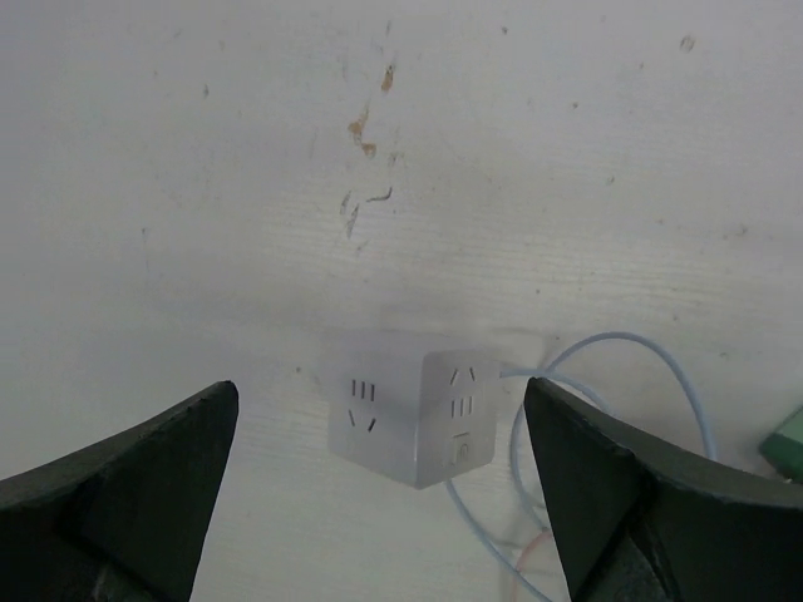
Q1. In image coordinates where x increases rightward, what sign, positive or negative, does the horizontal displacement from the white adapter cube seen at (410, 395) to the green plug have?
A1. positive

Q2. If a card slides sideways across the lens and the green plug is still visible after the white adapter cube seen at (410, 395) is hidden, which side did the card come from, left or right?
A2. left

